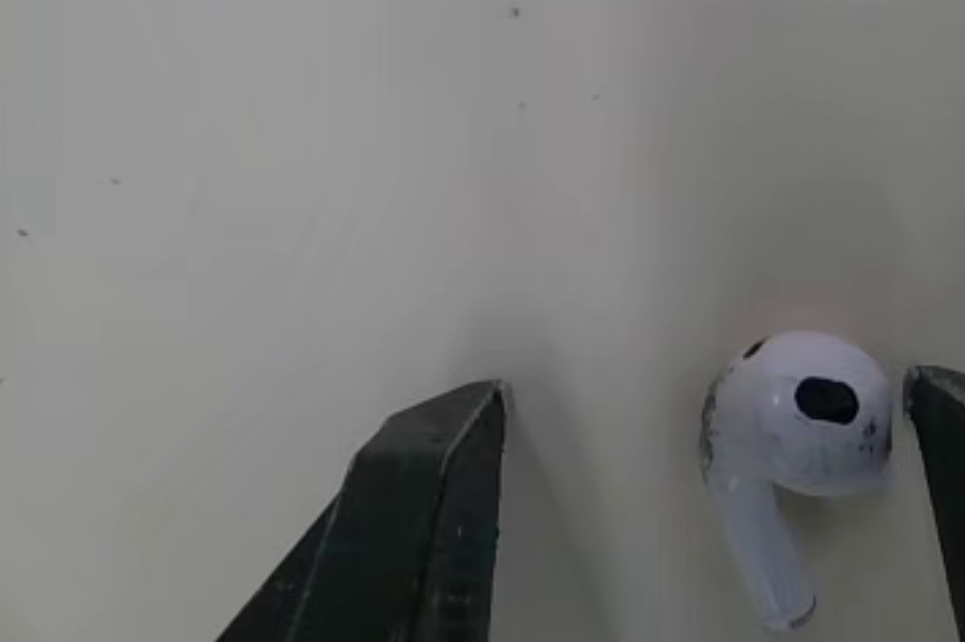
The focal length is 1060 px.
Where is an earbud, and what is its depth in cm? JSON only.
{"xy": [806, 426], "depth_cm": 9.8}
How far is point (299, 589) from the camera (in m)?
0.070
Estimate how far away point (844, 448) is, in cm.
9.8
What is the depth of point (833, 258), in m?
0.101
